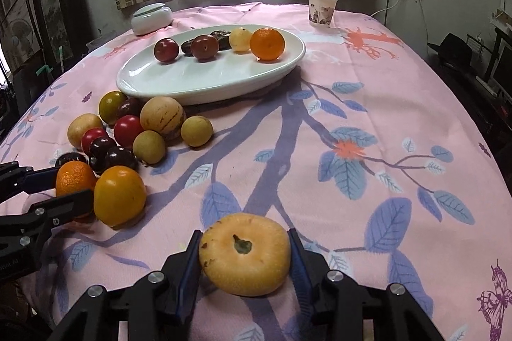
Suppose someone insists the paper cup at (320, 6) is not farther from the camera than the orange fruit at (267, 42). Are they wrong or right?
Wrong
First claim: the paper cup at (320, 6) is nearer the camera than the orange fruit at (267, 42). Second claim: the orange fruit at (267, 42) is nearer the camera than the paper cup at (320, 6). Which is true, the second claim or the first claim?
The second claim
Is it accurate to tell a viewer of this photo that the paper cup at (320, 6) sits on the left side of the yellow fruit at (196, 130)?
No
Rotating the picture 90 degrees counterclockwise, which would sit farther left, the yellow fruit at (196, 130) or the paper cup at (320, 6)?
The paper cup
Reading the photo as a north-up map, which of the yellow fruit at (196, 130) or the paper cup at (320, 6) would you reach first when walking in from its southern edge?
The yellow fruit
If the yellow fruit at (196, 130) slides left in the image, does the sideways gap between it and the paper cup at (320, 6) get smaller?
No
